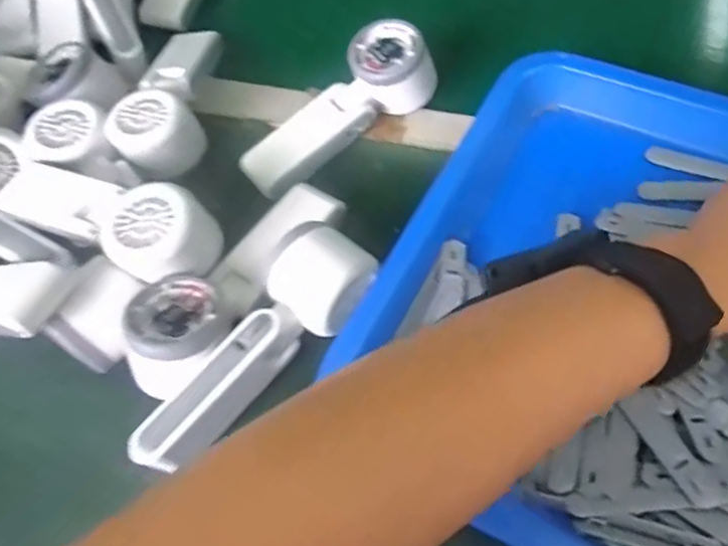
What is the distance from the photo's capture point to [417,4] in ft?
3.00

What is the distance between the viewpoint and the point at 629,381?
9.45 inches

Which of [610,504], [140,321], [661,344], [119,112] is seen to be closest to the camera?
[661,344]

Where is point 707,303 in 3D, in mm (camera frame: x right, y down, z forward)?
(134, 12, 234)

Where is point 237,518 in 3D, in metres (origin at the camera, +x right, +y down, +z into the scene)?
(-0.034, 0.068, 0.193)

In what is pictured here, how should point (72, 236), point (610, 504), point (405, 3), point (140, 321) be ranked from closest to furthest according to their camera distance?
1. point (610, 504)
2. point (140, 321)
3. point (72, 236)
4. point (405, 3)

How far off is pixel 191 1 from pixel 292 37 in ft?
0.62

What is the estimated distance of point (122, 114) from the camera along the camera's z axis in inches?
19.80

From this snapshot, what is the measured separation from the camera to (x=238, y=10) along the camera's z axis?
2.375 feet

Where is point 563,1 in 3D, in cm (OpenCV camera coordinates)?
(49.3, -67.1, 144.7)

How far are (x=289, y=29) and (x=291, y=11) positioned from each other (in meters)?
0.02

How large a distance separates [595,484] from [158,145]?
1.266ft

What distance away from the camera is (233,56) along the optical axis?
762 millimetres

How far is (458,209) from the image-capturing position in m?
0.43

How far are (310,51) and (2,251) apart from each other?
1.661ft

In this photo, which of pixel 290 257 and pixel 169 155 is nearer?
pixel 290 257

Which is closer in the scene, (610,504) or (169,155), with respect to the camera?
(610,504)

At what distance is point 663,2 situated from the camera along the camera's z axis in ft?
5.26

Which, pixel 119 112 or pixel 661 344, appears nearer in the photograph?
pixel 661 344

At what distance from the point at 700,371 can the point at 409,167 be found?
0.27 meters

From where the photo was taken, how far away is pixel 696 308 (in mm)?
234

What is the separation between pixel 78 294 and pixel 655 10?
1726 millimetres

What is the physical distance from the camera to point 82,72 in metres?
0.53
